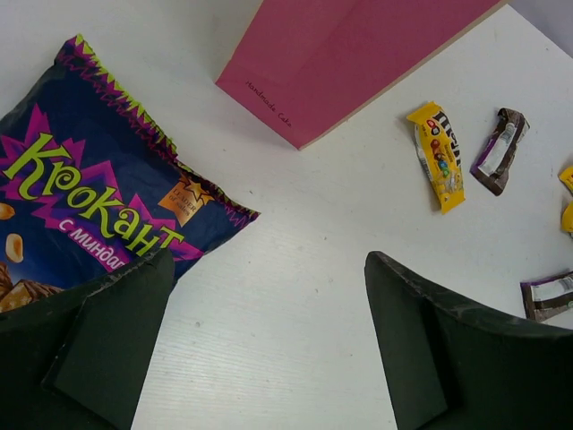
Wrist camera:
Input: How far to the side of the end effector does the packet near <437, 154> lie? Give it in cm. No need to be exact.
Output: My estimate is 20 centimeters to the right.
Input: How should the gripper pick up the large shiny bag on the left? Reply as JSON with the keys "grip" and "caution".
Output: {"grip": "Pinch the crimped edge or a loose fold of the wrapper", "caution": "Squeeze gently so the bag doesn't tear and the contents aren't crushed"}
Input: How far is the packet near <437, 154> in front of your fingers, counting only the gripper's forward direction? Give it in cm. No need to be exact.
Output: About 26 centimeters, forward only.
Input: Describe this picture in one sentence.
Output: A dark two-fingered gripper is over a white surface holding a large dark blue bag with bright lettering, a pink box and several small wrapped sweets.
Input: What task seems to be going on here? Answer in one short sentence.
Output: The gripper seems to be picking up or sorting packaged sweets on a white table.
